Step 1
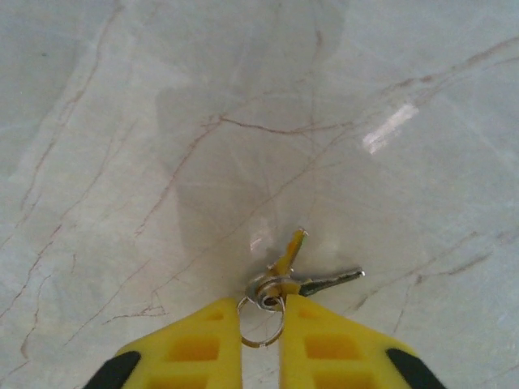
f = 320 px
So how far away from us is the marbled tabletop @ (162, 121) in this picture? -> I'd say 2.6 inches.
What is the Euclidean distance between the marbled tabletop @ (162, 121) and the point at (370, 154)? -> They're about 1.8 inches apart.
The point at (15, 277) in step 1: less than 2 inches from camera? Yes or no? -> No
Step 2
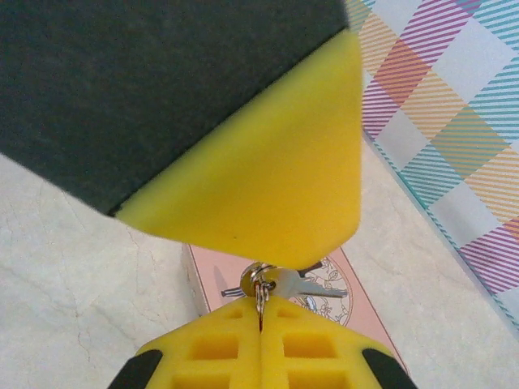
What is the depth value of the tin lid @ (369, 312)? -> Looks like 13.8 inches.
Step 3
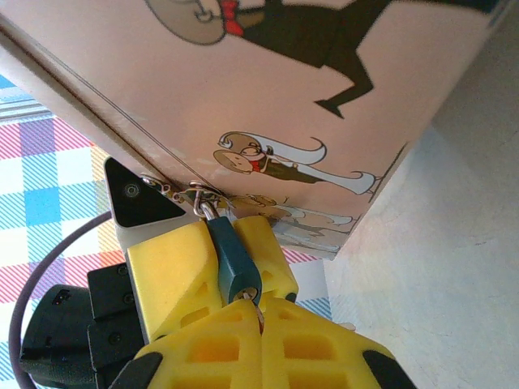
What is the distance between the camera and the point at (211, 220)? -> Looks like 4.2 inches.
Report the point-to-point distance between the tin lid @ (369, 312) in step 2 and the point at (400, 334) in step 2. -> About 5.1 inches.
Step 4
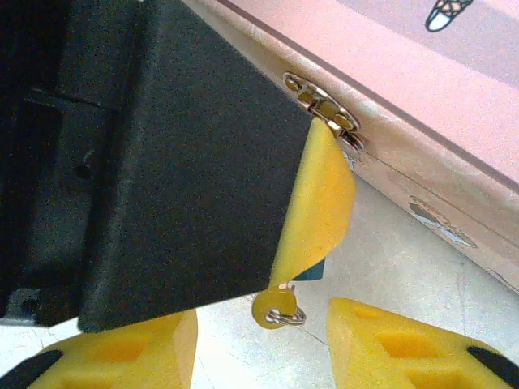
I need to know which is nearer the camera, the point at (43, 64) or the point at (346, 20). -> The point at (43, 64) is closest.
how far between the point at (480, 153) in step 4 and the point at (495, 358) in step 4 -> My estimate is 1.5 inches.
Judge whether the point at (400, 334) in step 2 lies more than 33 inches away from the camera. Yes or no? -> No
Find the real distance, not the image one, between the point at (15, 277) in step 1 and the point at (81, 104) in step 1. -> Best guess: 2.3 inches.
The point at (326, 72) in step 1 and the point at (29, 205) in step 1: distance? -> Around 2.9 inches, point to point.
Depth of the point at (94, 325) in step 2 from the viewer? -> I'd estimate 14.1 inches.
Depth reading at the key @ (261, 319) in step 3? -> It's about 3.0 inches away.
